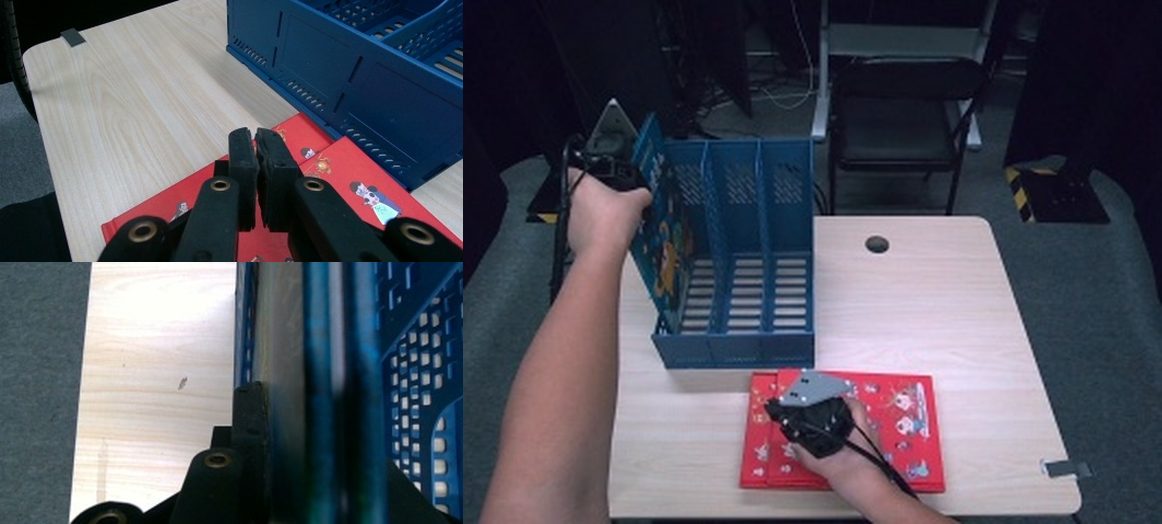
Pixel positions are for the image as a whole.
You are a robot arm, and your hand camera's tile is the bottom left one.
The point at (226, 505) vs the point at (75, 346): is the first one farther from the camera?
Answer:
No.
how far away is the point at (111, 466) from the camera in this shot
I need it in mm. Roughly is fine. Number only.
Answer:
353
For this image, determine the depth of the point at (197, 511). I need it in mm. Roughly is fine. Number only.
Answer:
63
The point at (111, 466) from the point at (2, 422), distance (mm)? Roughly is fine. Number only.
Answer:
812
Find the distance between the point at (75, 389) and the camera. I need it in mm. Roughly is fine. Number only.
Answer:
974
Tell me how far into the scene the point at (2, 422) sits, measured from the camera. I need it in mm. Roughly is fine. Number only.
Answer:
968
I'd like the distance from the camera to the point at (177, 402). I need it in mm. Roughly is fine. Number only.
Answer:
359
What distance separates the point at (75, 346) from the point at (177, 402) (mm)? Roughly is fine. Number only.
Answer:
757
